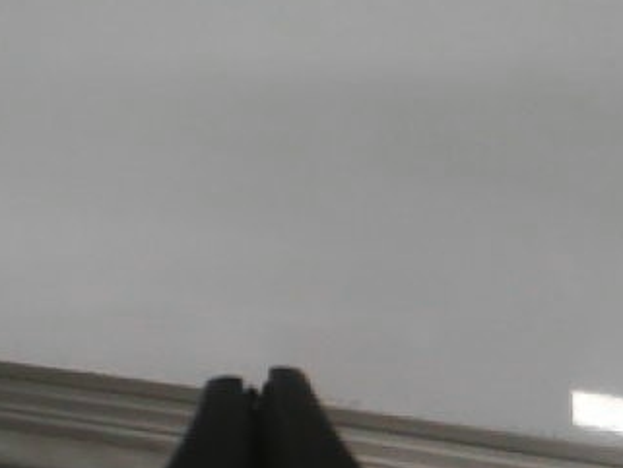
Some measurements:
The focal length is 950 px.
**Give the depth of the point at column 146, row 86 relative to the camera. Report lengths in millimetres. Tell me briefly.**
Around 229 mm.

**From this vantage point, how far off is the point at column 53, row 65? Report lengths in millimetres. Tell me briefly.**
Approximately 232 mm.

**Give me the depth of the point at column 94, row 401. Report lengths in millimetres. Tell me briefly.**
The point at column 94, row 401 sits about 237 mm away.

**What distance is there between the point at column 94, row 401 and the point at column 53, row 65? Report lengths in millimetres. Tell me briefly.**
84 mm or so.

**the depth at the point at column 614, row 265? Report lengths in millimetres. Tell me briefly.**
Estimated at 218 mm.

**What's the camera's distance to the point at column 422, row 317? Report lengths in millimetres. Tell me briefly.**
I'd say 225 mm.

